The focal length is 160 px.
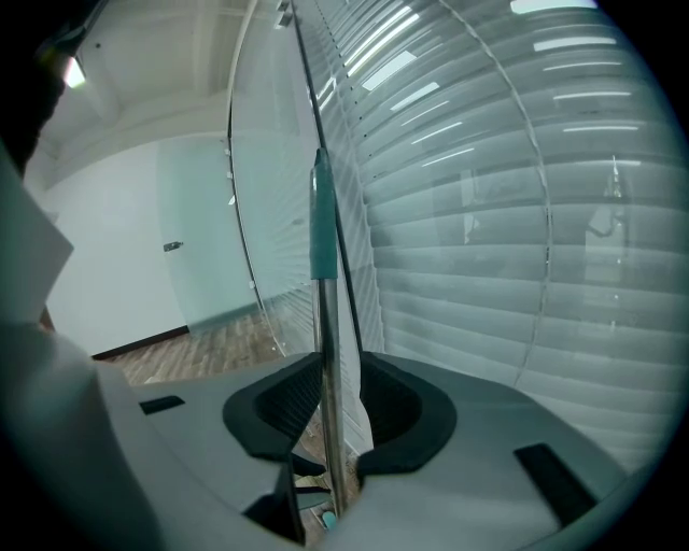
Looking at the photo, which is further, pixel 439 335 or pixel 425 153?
pixel 439 335

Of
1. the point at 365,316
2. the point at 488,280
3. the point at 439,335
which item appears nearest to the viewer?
the point at 488,280

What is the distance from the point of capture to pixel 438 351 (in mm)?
142

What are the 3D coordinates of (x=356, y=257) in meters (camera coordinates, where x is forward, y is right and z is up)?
(0.178, 0.014, 0.017)

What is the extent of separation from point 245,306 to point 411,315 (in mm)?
2290

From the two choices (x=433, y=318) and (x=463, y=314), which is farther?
(x=433, y=318)

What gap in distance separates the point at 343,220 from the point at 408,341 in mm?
156

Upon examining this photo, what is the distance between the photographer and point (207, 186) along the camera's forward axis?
1546mm

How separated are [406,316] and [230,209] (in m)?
2.326

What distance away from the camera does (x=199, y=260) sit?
1623 millimetres

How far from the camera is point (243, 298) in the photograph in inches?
76.23

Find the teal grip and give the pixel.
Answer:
(323, 231)

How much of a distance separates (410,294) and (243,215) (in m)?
1.110

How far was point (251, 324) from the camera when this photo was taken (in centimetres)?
156.9

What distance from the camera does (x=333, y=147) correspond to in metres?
0.147

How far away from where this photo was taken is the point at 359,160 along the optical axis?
0.146 metres

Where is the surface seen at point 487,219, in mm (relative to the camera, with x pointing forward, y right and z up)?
(80, 90, 34)

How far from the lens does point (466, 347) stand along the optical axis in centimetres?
11.6
